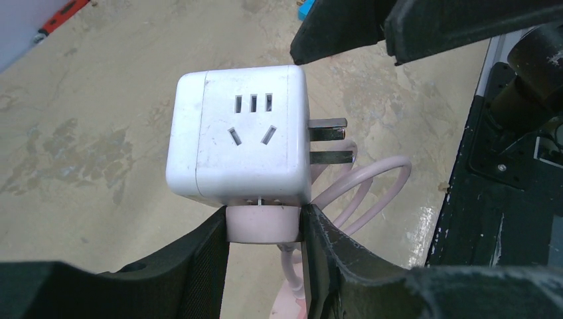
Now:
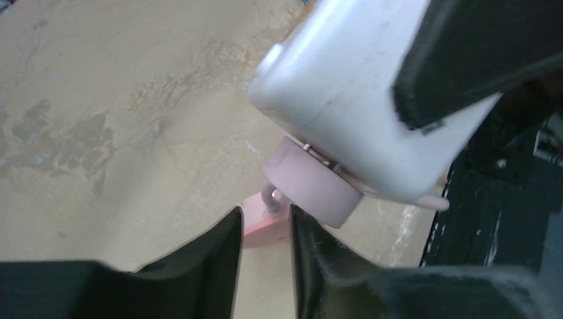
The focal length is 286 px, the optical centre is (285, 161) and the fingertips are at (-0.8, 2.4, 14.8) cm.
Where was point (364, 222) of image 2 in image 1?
[369, 227]
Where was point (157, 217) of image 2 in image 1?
[172, 223]
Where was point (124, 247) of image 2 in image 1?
[141, 251]
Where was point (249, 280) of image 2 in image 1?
[256, 281]
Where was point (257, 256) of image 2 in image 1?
[263, 257]
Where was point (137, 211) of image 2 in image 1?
[153, 218]
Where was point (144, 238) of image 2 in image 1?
[159, 243]
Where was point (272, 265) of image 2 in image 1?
[278, 266]
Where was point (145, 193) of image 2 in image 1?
[160, 201]
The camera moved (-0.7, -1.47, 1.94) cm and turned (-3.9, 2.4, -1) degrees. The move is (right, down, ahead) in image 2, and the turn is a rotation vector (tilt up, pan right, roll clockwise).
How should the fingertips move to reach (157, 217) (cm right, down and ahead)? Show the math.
Same point in image 1: (172, 223)
Lens distortion: small
Corrected for the turn = (172, 223) rotated by (3.9, -2.4, 1) degrees = (158, 202)
Shift in y = 202 - 217 = -15 px
Pixels from centre = 202 - 161 = 41 px
Depth = (focal length · move down - pixels from centre · move ahead) / shift = (286 · (-1.47) - 41 · 1.94) / (-15) = (-420.42 - 79.54) / (-15) = -499.96 / (-15) = 33.3 cm
Right of the camera ≈ -15.1 cm
Down from the camera ≈ 6.5 cm
From the fingertips = (right, down, depth) - fingertips = (-15.1, 6.5, 33.3) - (-0.8, 2.4, 14.8) = (-14.3, 4.1, 18.5) cm
Between the fingers? no
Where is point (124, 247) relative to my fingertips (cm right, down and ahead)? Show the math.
Same point in image 1: (141, 251)
Lens distortion: small
Corrected for the turn = (141, 251) rotated by (3.9, -2.4, 1) degrees = (127, 229)
Shift in y = 229 - 247 = -18 px
Pixels from centre = 229 - 161 = 68 px
Depth = (focal length · move down - pixels from centre · move ahead) / shift = (286 · (-1.47) - 68 · 1.94) / (-18) = (-420.42 - 131.92) / (-18) = -552.34 / (-18) = 30.7 cm
Right of the camera ≈ -17.5 cm
Down from the camera ≈ 9.3 cm
From the fingertips = (right, down, depth) - fingertips = (-17.5, 9.3, 30.7) - (-0.8, 2.4, 14.8) = (-16.7, 6.9, 15.9) cm
Between the fingers? no
